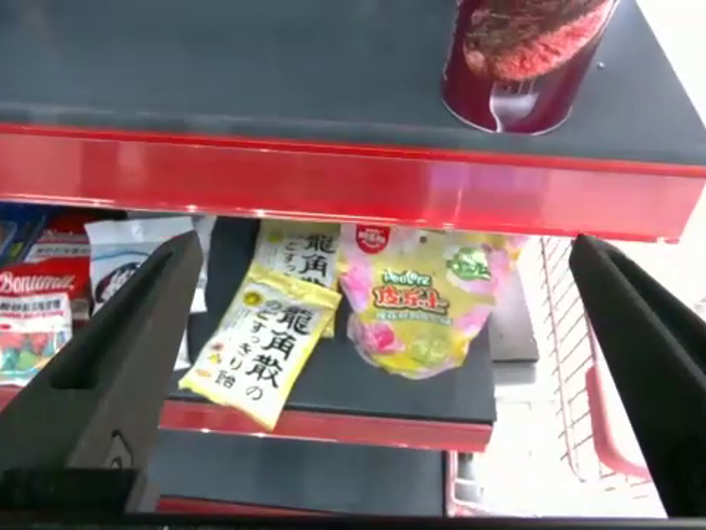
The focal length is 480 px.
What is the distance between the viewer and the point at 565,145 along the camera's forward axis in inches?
9.00

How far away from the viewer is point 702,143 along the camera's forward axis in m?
0.229

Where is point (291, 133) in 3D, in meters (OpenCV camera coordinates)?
(-0.030, -0.065, 0.237)

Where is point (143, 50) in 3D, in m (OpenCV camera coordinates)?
(-0.120, -0.123, 0.271)

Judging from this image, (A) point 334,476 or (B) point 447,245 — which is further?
(A) point 334,476

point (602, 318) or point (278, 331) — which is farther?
point (278, 331)

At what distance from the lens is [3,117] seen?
0.241 metres

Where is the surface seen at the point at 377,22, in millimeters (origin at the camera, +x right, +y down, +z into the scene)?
(15, -149, 294)

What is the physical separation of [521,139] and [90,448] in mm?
217

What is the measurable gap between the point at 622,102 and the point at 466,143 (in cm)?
8.9

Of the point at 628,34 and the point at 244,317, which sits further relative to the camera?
the point at 244,317

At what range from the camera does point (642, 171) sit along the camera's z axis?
229 mm

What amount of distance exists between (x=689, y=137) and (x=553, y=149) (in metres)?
0.067

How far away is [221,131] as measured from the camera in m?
0.238

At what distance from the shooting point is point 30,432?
67 mm

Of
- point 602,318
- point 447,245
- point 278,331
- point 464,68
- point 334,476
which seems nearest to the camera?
point 602,318

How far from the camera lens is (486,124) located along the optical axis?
0.233 m

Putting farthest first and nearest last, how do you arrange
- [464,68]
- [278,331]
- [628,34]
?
[278,331] → [628,34] → [464,68]

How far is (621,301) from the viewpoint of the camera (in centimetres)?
10.1

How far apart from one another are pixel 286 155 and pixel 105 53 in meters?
0.129

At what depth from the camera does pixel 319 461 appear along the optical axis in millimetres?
966

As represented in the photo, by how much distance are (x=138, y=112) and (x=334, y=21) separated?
13.4cm

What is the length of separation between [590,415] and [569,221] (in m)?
0.211
